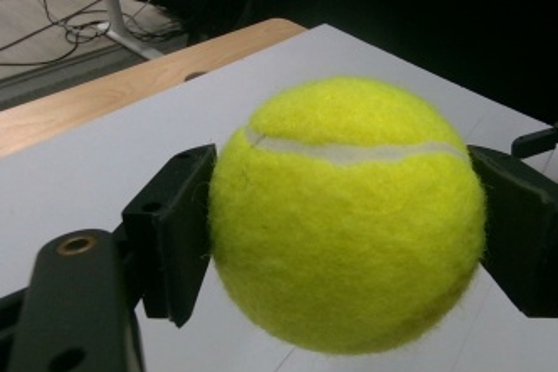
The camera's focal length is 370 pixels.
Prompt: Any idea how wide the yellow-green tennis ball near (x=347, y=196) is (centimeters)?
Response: 5.6 cm.

